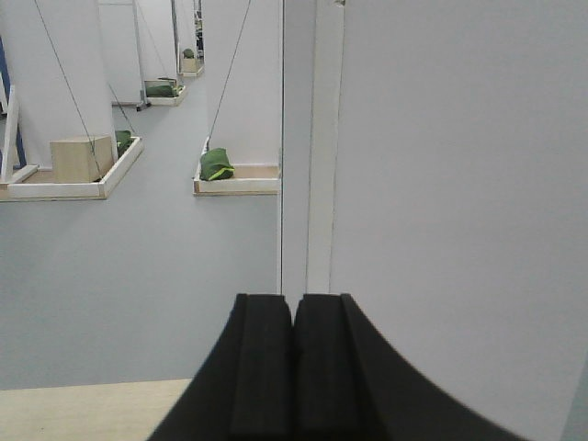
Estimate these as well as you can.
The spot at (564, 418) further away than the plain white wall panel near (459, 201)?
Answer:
yes
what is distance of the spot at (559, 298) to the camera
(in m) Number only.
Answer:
0.606
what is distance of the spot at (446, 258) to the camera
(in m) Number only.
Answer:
0.570
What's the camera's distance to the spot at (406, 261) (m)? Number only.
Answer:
0.566
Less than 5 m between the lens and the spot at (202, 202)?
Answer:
yes
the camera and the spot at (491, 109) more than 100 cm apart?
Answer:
no
